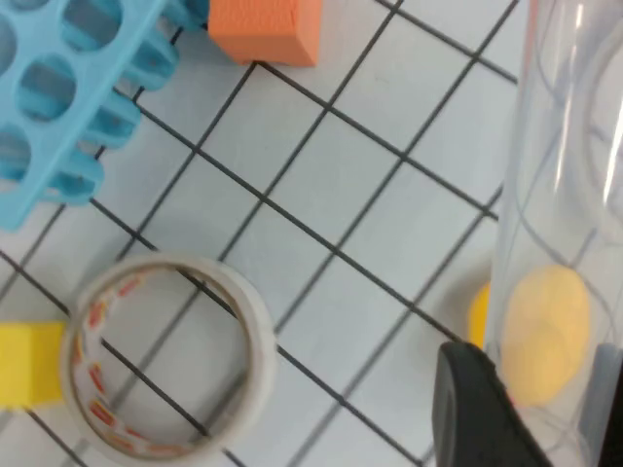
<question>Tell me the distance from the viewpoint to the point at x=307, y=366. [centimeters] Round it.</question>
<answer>26 cm.</answer>
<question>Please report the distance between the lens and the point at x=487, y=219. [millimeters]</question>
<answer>252 mm.</answer>
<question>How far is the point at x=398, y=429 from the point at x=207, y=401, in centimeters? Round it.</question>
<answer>9 cm.</answer>
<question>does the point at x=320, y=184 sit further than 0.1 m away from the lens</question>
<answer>Yep.</answer>
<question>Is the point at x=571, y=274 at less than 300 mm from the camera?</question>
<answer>Yep.</answer>
